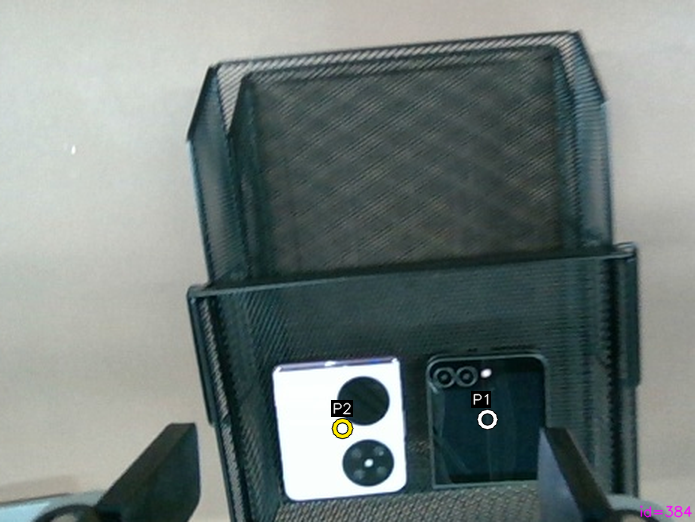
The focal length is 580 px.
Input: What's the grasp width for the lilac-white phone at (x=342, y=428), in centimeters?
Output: around 7.6 cm
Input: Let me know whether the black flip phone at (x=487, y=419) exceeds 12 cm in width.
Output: no
